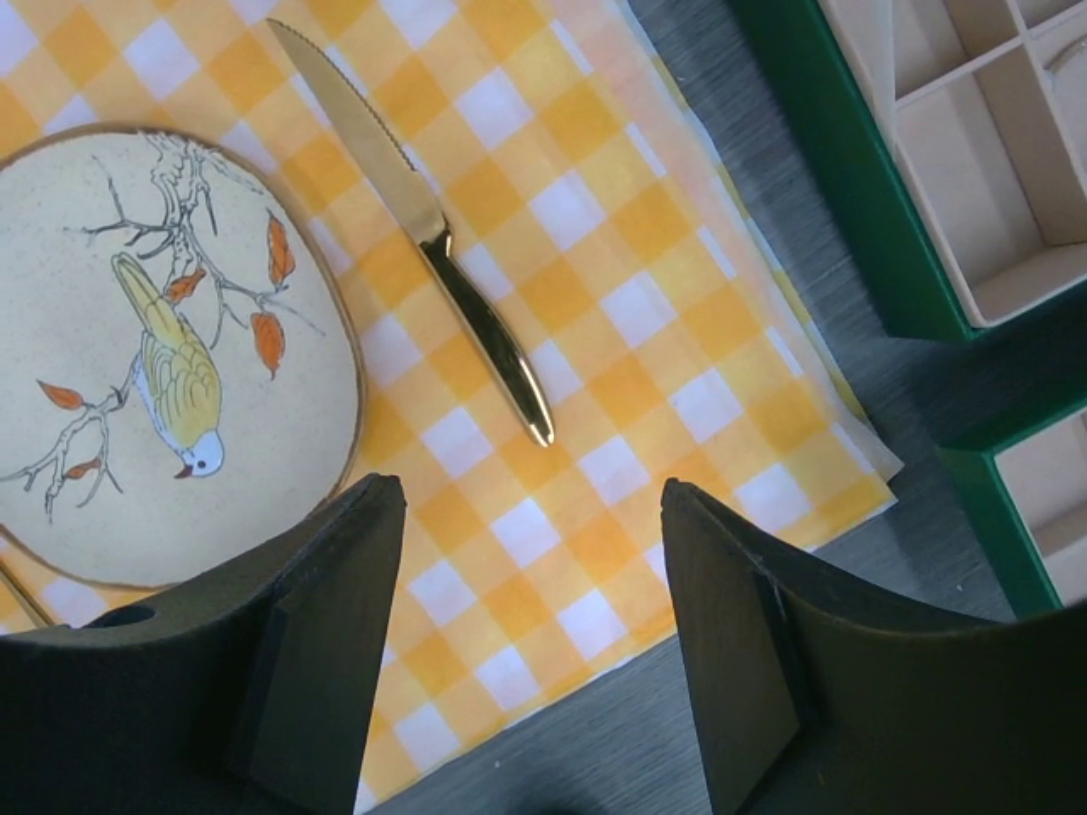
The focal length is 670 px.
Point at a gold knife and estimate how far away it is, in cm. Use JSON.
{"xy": [360, 128], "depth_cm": 28.5}
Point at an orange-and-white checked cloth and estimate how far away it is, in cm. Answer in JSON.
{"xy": [602, 228], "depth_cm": 28.6}
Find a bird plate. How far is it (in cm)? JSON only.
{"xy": [182, 369], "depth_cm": 29.6}
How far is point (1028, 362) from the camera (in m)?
0.293
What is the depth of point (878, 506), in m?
0.289
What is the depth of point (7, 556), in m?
0.322
